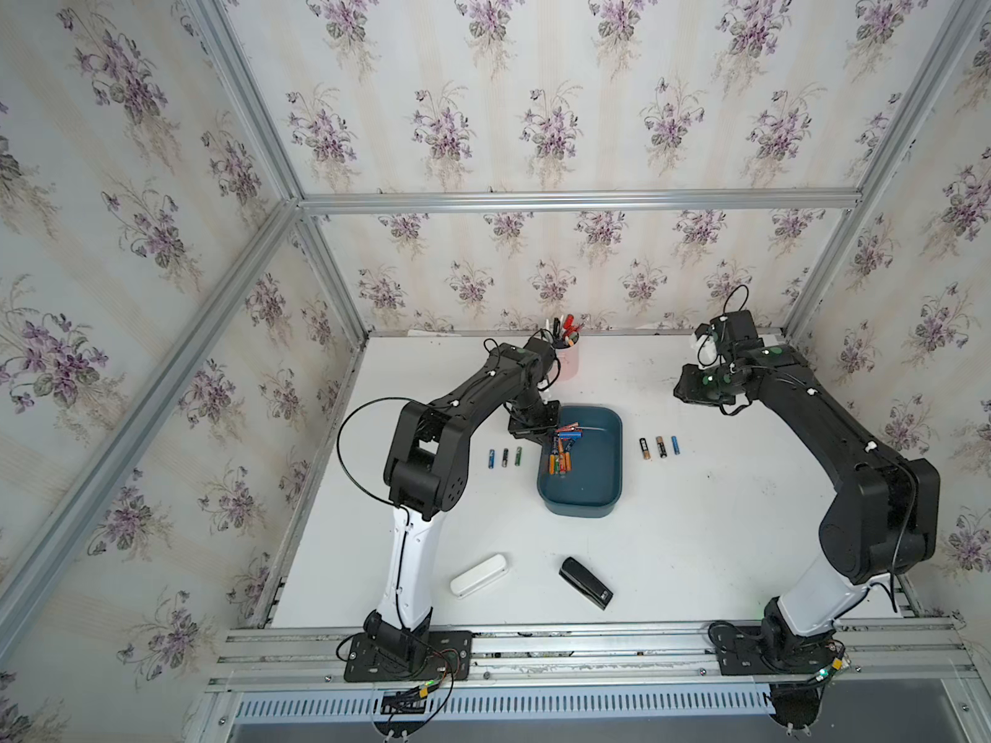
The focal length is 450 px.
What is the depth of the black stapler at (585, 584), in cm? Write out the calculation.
Actual size ≈ 10.4 cm
Edges: (561, 564), (609, 605)
Size in the image = √((609 − 561)² + (605 − 564)²) = 63 px
Distance from the camera = focal length × actual size ÷ size in the image = 450 × 10.4 ÷ 63 = 74.3 cm
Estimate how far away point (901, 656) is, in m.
0.756
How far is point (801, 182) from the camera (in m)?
0.971
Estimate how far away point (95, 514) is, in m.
0.521
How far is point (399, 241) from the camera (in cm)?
105.2
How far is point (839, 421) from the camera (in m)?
0.526
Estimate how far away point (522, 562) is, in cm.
83.7
